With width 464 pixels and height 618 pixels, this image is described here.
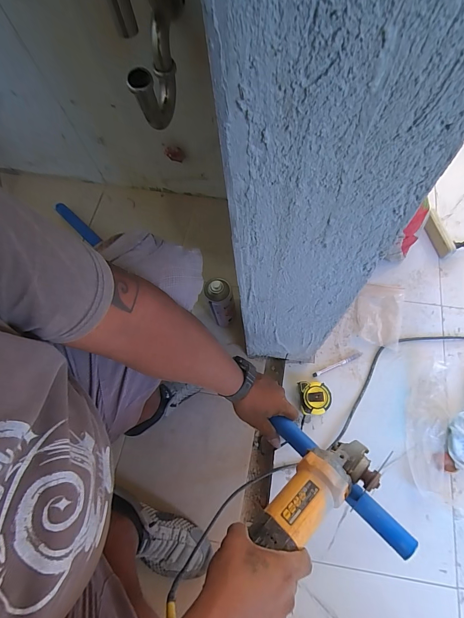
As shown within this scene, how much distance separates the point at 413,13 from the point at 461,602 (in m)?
0.879

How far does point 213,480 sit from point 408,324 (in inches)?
23.70

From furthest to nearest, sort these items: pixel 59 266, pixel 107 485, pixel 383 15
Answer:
pixel 107 485 > pixel 59 266 > pixel 383 15

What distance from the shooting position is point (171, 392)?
2.295 feet

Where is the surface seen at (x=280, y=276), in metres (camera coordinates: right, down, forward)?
(0.061, -0.039, 0.387)

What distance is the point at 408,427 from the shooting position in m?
0.669

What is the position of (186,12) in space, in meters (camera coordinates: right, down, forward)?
(-0.076, -0.512, 0.578)

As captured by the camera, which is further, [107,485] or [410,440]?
[410,440]

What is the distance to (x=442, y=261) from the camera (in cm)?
82.2

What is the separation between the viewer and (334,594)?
22.46 inches

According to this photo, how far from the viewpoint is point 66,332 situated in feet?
0.910

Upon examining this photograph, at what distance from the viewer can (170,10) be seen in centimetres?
57.1

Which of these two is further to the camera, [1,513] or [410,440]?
[410,440]

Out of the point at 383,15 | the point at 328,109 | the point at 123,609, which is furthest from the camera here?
the point at 123,609

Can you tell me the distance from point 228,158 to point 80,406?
0.278 metres

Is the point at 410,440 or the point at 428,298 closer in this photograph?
the point at 410,440

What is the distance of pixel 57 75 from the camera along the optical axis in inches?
29.21

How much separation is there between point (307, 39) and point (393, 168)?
0.099 meters

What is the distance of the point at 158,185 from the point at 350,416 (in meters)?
0.853

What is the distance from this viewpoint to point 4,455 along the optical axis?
8.61 inches

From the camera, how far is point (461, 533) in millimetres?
586

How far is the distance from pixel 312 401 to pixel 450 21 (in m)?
0.642

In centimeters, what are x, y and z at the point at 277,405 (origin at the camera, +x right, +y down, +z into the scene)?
(7.8, 16.3, 51.4)
